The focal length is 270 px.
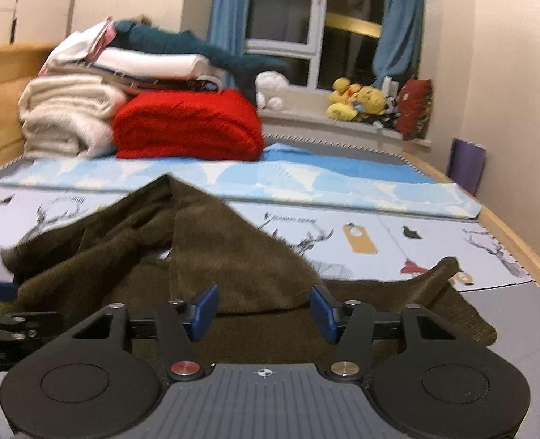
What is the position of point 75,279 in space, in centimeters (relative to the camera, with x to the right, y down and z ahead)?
(-26.7, 8.1, 29.5)

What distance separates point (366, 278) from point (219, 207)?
33.4 cm

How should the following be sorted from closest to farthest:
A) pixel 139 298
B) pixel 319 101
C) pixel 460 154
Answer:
pixel 139 298 → pixel 460 154 → pixel 319 101

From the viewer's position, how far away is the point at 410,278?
478 millimetres

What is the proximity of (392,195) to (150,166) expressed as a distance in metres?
0.842

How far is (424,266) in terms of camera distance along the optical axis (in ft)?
1.696

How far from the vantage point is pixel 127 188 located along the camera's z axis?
2.301ft

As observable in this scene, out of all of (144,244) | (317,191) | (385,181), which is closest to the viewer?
(144,244)

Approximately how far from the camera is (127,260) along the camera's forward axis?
40.6cm

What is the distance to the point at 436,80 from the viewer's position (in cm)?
118.9

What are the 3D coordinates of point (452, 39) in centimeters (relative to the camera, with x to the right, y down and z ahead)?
(108.6, -107.7, 105.7)

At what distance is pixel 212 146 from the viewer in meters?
0.924

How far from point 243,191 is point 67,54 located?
3.435ft

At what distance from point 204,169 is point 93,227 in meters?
0.519

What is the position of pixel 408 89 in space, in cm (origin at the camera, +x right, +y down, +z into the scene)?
(83.1, -78.6, 133.7)

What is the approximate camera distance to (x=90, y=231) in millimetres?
378

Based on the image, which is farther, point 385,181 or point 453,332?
point 385,181

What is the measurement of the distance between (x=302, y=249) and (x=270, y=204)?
7.96 inches

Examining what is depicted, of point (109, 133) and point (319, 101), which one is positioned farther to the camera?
point (319, 101)

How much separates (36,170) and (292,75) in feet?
6.476

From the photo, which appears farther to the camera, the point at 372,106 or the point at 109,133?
the point at 372,106

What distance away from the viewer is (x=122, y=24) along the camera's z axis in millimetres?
837

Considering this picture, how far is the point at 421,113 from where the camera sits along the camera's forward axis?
1264 mm
